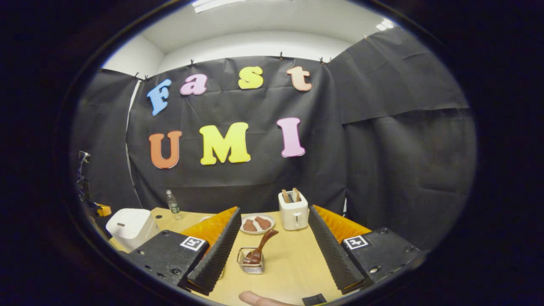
[request] the depth at the white toaster at pixel (293, 210)? (Unit: centimetres)
[reply] 54.7 centimetres
[request] What's the 3D distance the brown wooden spoon at pixel (262, 245) to the white toaster at pixel (293, 210)? (Unit: centimetres)
[reply] 25.3 centimetres
[request] depth check: the brown wooden spoon at pixel (262, 245) beyond the surface at (376, 212)? True or false?
[reply] False
[request] How far away from the viewer does the surface at (348, 176) sit? (Unit: centimetres)
[reply] 92.9 centimetres
[request] Tell me the distance from the camera to the surface at (220, 102). (Unit: centimetres)
[reply] 85.9 centimetres
[request] I need to know: is the surface at (310, 132) nearer the camera than the surface at (294, 240) is? True or false?
[reply] False
[request] Tell me the distance from the viewpoint to the surface at (162, 108). (Unit: centimetres)
[reply] 74.3 centimetres
[request] How far is the surface at (379, 171) from where the picture was taken? (Unit: centimetres)
[reply] 64.6 centimetres
